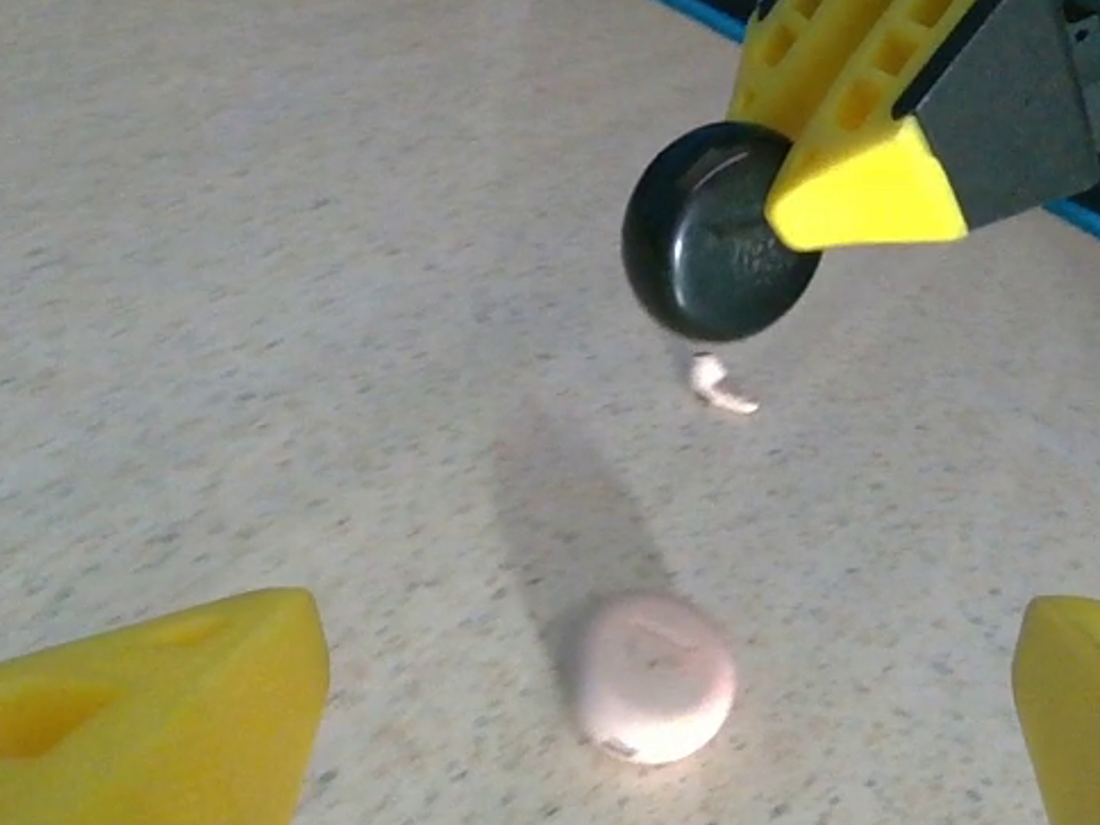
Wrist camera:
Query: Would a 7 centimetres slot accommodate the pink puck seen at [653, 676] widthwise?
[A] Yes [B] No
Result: [A] Yes
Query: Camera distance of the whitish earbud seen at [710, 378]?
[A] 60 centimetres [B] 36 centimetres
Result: [B] 36 centimetres
